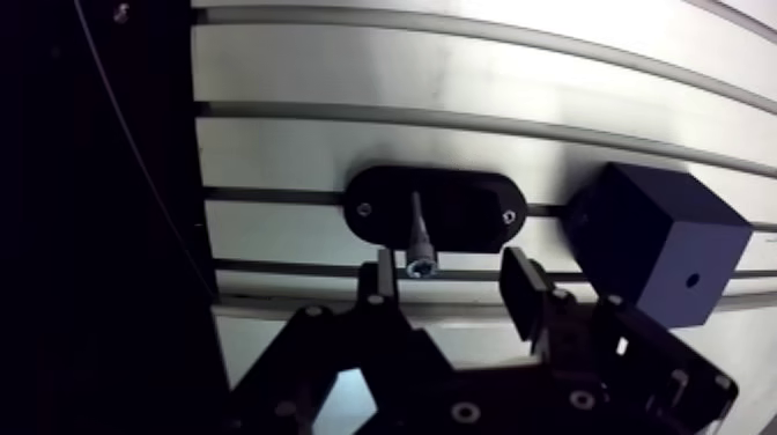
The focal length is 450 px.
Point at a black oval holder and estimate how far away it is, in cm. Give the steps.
Position in the image: (463, 208)
Edge pixels: (342, 204), (527, 214)
Apparent size = √((527 - 342)² + (214 - 204)²) = 185 px
Actual size ≈ 10.5 cm
Depth = focal length × actual size / apparent size = 450 × 10.5 / 185 = 25.5 cm
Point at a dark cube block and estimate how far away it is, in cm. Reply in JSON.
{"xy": [656, 236], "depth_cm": 19.2}
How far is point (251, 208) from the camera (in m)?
0.25
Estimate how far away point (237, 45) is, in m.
0.20
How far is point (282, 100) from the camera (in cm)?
21.6
